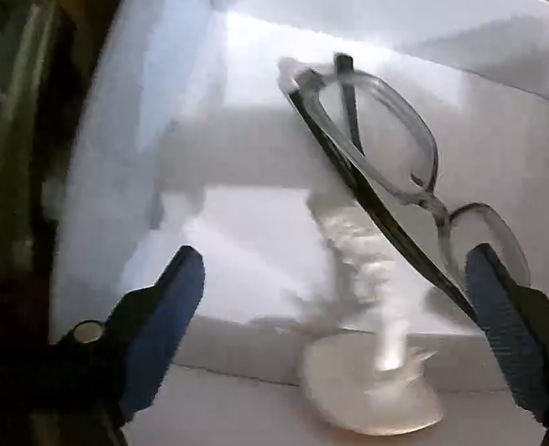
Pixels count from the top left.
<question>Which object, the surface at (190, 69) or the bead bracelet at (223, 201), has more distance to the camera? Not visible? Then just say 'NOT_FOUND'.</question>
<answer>NOT_FOUND</answer>
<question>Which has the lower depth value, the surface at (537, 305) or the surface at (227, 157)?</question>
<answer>The surface at (537, 305).</answer>
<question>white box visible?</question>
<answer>Yes.</answer>
